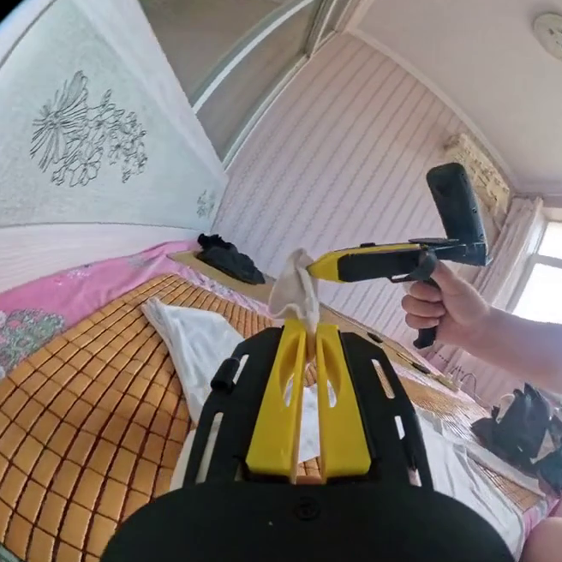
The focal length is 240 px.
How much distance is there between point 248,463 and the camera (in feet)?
0.181

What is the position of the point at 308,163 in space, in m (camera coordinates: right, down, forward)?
(0.242, -1.174, 2.259)

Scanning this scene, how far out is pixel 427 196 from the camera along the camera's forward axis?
2.205 meters

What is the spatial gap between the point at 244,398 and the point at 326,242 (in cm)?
243.7

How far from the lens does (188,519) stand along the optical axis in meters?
0.036

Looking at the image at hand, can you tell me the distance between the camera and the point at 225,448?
0.195ft

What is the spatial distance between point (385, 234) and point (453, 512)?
2.619 metres

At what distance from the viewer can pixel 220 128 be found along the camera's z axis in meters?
2.078

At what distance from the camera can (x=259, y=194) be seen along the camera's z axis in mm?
2341

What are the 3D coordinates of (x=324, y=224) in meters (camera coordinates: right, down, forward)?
(0.422, -0.572, 2.386)

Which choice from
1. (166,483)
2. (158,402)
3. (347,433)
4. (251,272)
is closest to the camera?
(347,433)

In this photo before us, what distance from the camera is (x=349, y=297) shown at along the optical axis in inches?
103.14

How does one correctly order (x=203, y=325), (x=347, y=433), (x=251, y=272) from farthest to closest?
1. (x=251, y=272)
2. (x=203, y=325)
3. (x=347, y=433)

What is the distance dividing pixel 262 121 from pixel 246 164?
480 mm

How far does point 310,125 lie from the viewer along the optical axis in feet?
7.122

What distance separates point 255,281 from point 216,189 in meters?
0.842

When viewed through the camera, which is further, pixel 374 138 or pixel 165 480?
pixel 374 138

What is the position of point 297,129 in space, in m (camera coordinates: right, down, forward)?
(0.117, -1.519, 2.189)

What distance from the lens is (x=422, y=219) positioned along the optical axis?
2.296 meters

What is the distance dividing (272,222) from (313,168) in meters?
0.673

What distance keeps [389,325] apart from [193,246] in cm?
229.8

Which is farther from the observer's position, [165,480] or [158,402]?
[158,402]

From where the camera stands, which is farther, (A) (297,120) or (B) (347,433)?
(A) (297,120)
